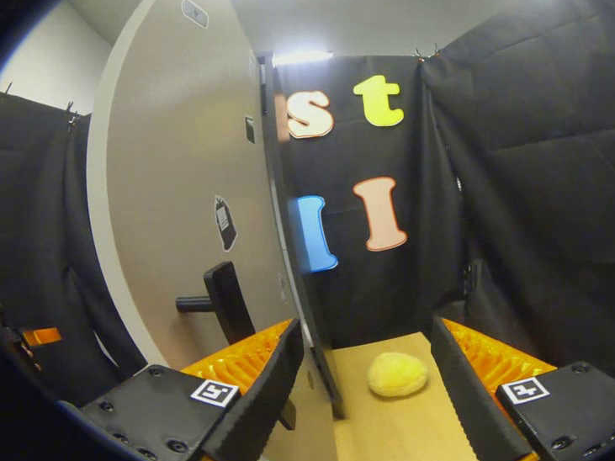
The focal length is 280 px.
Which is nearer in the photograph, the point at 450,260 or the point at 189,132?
the point at 189,132

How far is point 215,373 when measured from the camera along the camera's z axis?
0.320 feet

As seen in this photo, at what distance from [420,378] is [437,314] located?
1.683 ft

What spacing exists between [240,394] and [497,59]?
1052 millimetres

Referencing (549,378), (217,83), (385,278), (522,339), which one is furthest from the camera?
(385,278)

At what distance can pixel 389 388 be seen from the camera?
1.876 ft

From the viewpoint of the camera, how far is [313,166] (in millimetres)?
1014

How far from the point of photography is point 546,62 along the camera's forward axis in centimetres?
37.0

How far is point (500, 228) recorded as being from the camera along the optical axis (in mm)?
718

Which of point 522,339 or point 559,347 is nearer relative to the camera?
point 559,347

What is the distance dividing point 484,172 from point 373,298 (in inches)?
27.76

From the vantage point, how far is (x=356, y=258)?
1.044 metres

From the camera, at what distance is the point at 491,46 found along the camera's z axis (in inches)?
21.57

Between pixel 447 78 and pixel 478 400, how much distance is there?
1.186 meters

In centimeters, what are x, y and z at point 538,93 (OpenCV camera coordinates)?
(61.8, -43.0, 44.4)

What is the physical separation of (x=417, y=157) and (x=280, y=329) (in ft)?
3.500

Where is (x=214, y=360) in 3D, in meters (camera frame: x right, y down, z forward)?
(-0.047, 0.068, 0.108)

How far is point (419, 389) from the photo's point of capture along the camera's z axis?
58.7 cm

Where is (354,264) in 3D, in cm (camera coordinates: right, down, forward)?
(18.2, 15.4, 104.4)

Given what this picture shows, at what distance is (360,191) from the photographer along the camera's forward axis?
1028 millimetres

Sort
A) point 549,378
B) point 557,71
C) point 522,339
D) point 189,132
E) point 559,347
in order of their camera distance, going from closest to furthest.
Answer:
point 549,378 < point 189,132 < point 557,71 < point 559,347 < point 522,339

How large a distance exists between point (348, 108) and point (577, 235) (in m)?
0.992

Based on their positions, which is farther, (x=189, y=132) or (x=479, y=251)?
(x=479, y=251)
